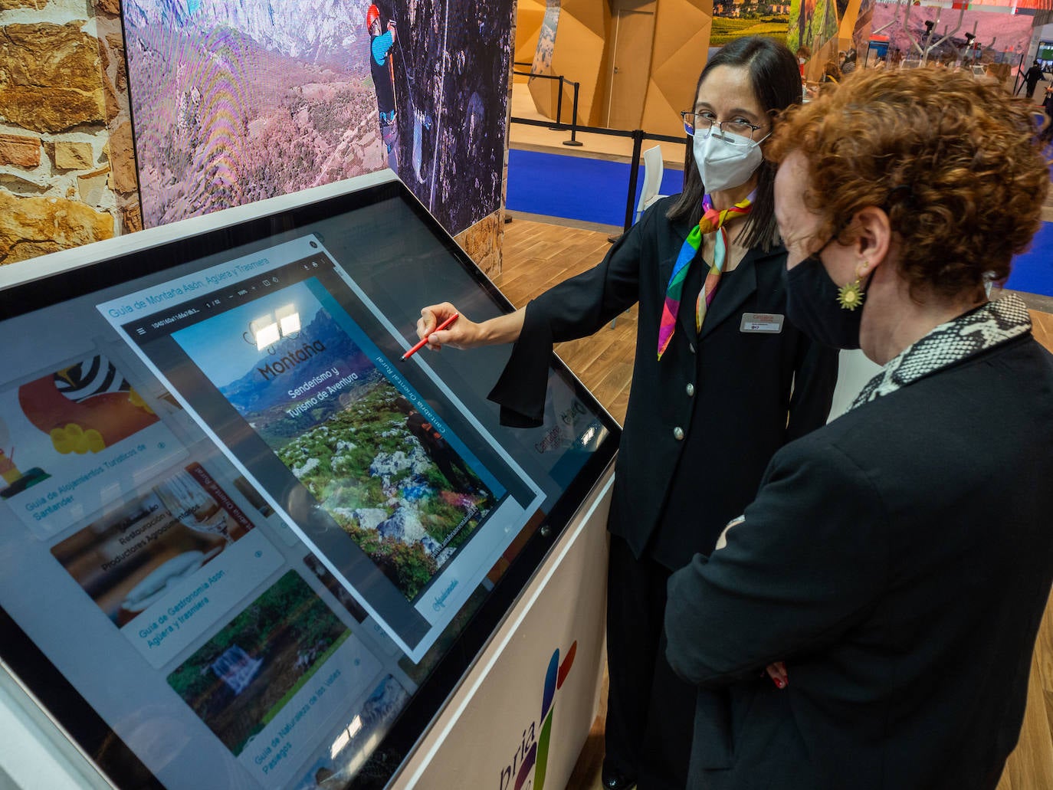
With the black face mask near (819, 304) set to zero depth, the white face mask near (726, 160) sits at 0.40 m.
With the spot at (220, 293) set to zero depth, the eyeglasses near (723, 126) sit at 0.37 m.
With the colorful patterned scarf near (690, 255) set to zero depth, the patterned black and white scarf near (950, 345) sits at -0.56 m.
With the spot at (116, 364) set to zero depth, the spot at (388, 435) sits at 0.26 m.
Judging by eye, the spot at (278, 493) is 1.25 m from the camera.
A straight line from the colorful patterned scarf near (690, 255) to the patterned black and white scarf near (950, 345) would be 0.61 m long.
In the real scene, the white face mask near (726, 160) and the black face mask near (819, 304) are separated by 0.47 m, point to point.
